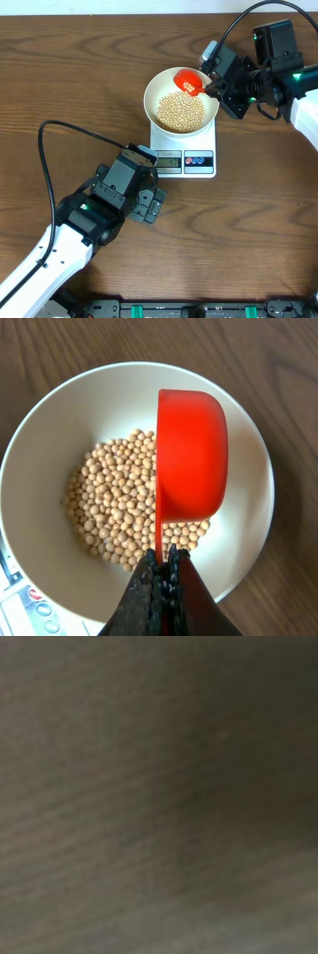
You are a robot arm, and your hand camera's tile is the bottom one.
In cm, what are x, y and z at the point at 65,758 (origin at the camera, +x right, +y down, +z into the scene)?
(-2.6, -1.1, 22.3)

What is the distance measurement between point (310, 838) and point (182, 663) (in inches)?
2.52

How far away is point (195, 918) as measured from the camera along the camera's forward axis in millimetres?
205

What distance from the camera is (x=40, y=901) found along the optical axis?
0.727ft

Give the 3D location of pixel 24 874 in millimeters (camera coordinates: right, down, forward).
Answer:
(-37, 23, 224)

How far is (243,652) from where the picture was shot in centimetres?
20.8

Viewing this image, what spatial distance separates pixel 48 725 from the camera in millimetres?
226

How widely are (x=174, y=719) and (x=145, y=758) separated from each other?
0.046ft

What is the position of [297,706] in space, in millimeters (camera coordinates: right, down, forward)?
(39, -26, 201)

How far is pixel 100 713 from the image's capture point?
0.22m

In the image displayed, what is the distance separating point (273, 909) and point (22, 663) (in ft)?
0.35

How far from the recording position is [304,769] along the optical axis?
19.8 cm

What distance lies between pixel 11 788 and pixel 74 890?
0.04 metres

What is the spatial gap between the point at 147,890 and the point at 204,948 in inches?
0.92

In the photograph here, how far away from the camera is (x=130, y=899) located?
212 mm

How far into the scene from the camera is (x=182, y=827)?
8.23 inches

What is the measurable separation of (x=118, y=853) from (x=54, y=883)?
0.068 feet

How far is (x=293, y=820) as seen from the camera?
0.650 feet
